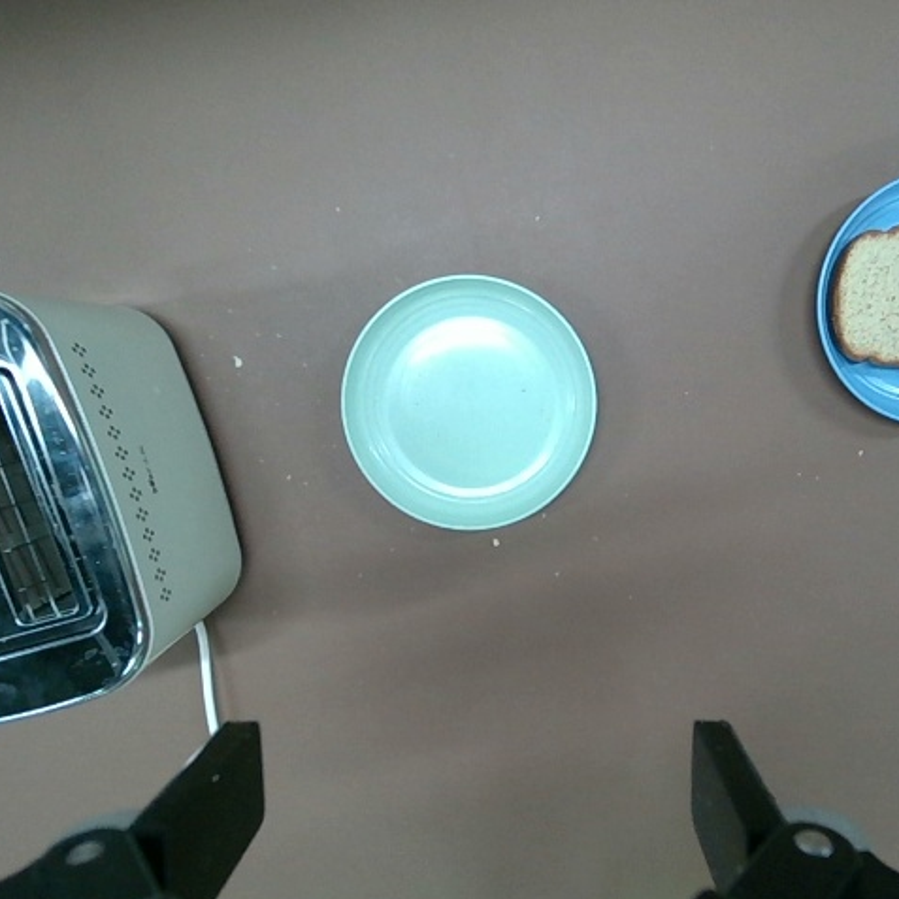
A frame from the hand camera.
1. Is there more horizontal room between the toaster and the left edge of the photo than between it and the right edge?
No
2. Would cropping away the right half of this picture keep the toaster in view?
Yes
